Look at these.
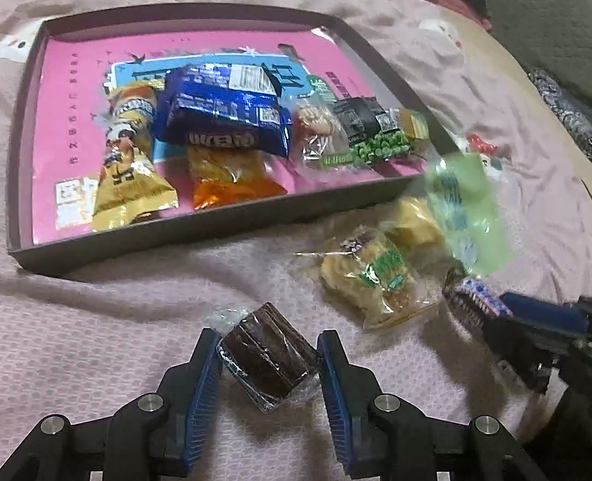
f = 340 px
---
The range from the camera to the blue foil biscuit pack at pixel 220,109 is 147 mm.
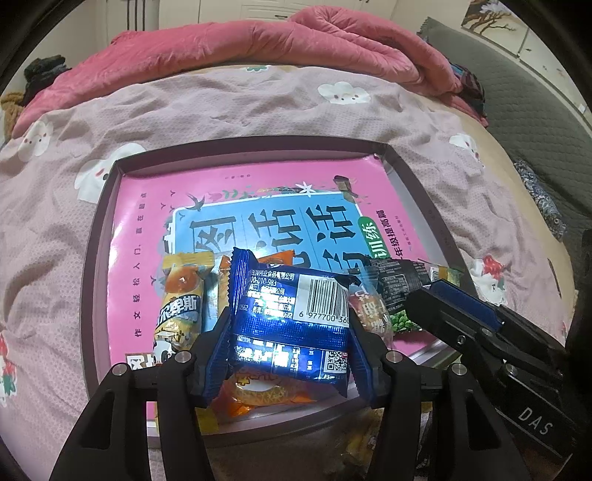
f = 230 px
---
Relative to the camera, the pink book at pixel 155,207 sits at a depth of 171 mm.
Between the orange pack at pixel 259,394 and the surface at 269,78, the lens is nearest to the orange pack at pixel 259,394.
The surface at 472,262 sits 216 mm from the camera.
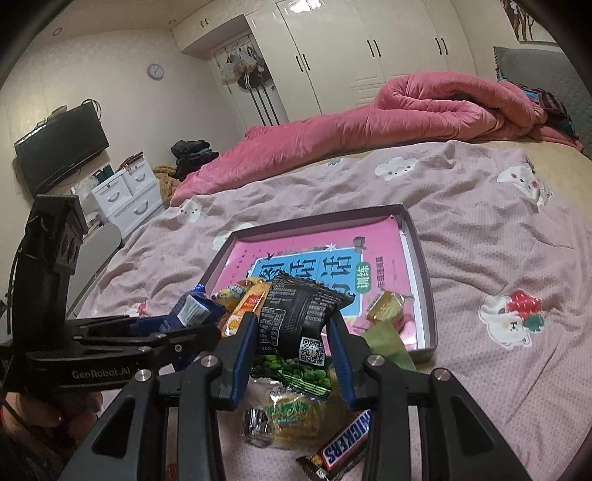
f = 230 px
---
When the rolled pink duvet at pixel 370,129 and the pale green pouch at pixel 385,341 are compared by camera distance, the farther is the rolled pink duvet.
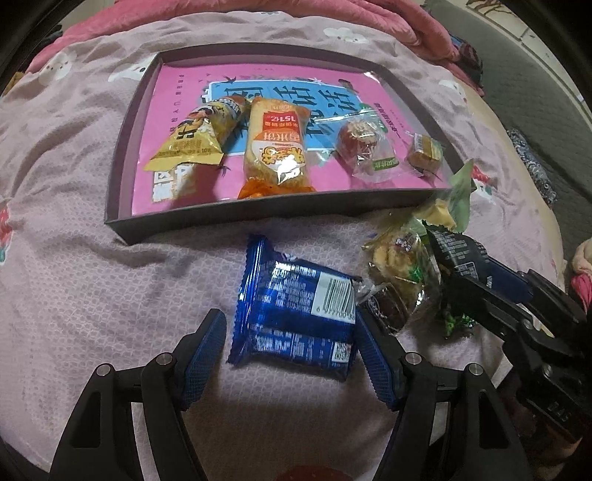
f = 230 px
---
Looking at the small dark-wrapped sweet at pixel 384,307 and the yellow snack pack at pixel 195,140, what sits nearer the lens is the yellow snack pack.
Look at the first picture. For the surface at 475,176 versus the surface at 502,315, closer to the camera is the surface at 502,315.
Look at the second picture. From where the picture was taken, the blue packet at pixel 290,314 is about 99 mm away.
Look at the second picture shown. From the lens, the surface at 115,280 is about 135 mm away.
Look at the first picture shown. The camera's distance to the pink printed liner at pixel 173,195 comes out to 138 mm.
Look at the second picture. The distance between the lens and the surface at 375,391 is 63 mm.
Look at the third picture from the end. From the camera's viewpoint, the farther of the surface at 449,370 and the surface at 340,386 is the surface at 340,386.
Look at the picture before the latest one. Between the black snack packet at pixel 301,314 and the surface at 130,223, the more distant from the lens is the surface at 130,223.
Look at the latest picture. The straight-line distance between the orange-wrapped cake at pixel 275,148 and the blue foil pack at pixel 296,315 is 94 mm.
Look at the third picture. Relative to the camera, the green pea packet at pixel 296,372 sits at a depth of 106 mm.
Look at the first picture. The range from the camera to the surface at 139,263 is 139 mm.
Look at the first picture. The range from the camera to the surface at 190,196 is 161 mm.
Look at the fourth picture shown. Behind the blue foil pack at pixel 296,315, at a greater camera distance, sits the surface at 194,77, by 64 mm.
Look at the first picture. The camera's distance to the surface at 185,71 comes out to 155 mm.
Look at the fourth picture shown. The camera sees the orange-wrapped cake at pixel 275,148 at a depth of 124 mm.
